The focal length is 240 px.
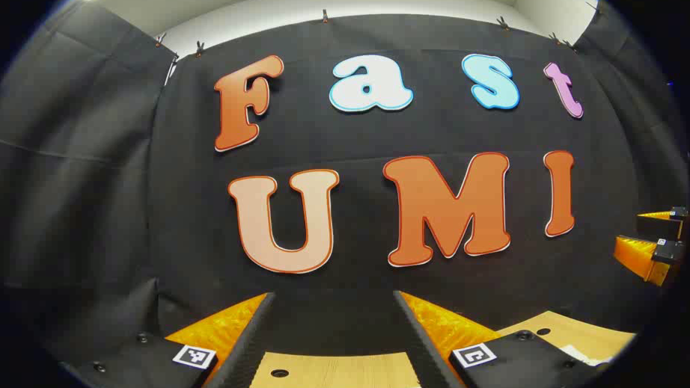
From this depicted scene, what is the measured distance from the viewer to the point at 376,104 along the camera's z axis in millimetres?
651

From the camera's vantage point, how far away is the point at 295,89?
662 mm

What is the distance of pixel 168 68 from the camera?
2.351 feet

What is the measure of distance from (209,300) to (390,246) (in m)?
0.605

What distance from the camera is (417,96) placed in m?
0.639

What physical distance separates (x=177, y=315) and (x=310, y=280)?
0.519m

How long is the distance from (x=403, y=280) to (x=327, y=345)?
0.354m

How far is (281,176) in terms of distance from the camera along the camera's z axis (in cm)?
64.3

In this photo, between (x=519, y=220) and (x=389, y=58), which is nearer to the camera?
(x=519, y=220)

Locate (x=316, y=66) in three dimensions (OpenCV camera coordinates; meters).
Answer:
(-0.086, -0.468, 0.671)

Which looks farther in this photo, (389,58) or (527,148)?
(389,58)

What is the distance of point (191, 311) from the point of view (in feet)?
1.954

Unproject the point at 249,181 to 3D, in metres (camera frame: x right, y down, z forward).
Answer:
(-0.267, -0.040, 0.632)

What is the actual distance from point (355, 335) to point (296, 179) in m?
0.572

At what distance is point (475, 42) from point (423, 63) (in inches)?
11.25

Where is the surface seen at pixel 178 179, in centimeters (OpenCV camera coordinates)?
(-53.1, -5.0, 63.1)

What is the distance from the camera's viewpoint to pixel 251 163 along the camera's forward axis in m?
0.648

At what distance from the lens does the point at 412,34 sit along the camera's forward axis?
680 mm

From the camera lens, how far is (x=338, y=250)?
622 millimetres

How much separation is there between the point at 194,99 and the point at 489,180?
0.981 metres

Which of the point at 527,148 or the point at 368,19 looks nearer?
the point at 527,148
